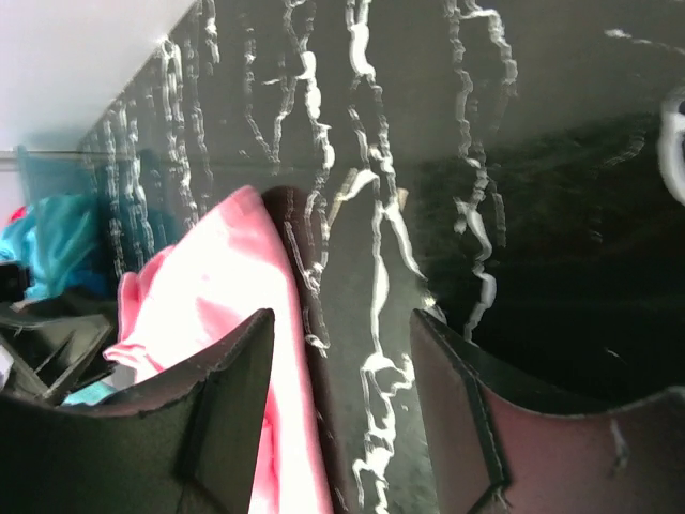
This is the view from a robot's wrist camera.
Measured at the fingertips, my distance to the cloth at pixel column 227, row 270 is 9 centimeters.
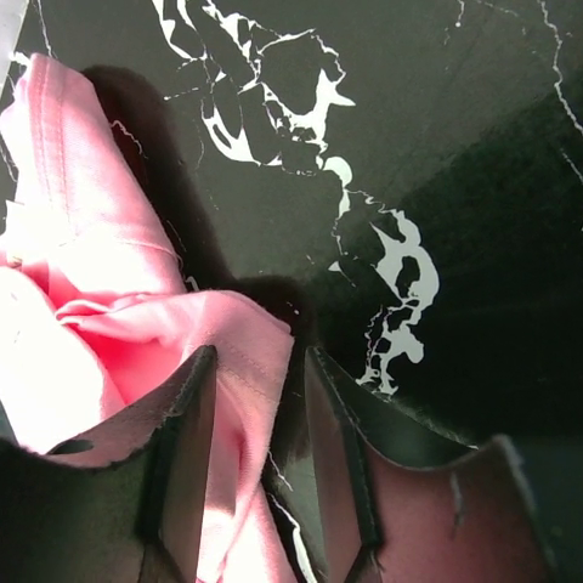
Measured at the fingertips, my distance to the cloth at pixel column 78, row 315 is 9 centimeters.
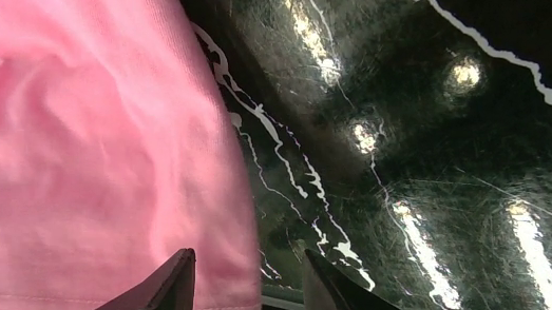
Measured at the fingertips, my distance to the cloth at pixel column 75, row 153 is 8 centimeters.
